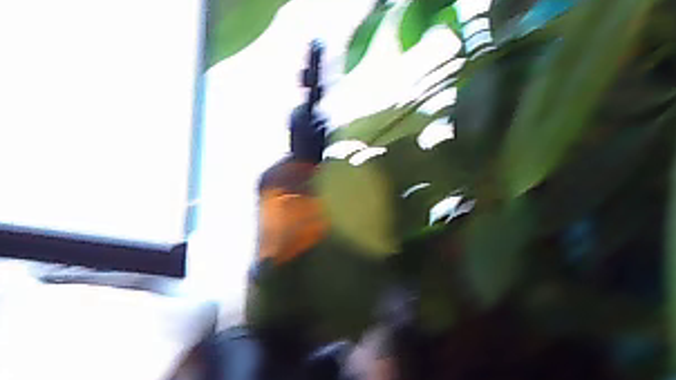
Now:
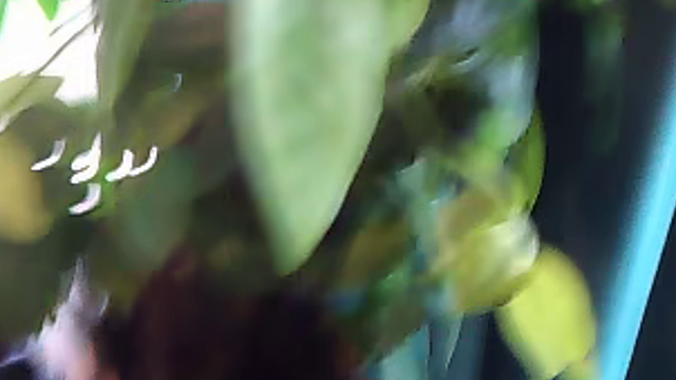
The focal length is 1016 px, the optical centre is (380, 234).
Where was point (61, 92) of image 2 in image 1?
[428, 130]
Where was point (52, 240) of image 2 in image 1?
[394, 260]
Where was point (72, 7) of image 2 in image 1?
[428, 42]
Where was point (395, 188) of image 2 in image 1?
out of view
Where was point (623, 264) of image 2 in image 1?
out of view
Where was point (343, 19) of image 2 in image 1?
out of view
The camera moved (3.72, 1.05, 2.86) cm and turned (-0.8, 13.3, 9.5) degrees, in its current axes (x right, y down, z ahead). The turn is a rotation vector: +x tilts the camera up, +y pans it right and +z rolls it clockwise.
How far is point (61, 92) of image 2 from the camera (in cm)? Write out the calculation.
In image 1: (428, 130)
Lens distortion: small
Corrected for the turn = (428, 130) rotated by (0.8, -13.3, -9.5) degrees = (171, 127)
Disparity in x = 171 - 61 = 110 px
Pixels from centre = 171 - 380 = -209 px
Depth = (focal length * move right - pixels from centre * move ahead) / disparity = (1016 * 3.72 - (-209) * 2.86) / 110 = (3779.52 - (-597.74)) / 110 = 4377.26 / 110 = 39.8 cm
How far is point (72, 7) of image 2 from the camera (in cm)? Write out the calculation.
In image 1: (428, 42)
Lens distortion: small
Corrected for the turn = (428, 42) rotated by (0.8, -13.3, -9.5) degrees = (156, 38)
Disparity in x = 156 - 72 = 84 px
Pixels from centre = 156 - 380 = -224 px
Depth = (focal length * move right - pixels from centre * move ahead) / disparity = (1016 * 3.72 - (-224) * 2.86) / 84 = (3779.52 - (-640.64)) / 84 = 4420.16 / 84 = 52.6 cm
